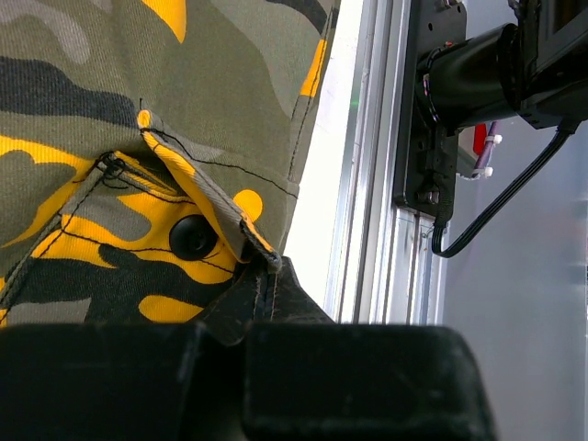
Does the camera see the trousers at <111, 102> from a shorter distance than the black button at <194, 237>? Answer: Yes
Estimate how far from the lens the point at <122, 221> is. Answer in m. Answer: 0.126 m
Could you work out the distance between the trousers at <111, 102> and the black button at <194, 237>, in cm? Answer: 5.5 cm
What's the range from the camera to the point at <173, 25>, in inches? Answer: 5.2 in
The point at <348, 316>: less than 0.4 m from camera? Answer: Yes
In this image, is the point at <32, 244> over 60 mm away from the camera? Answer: Yes
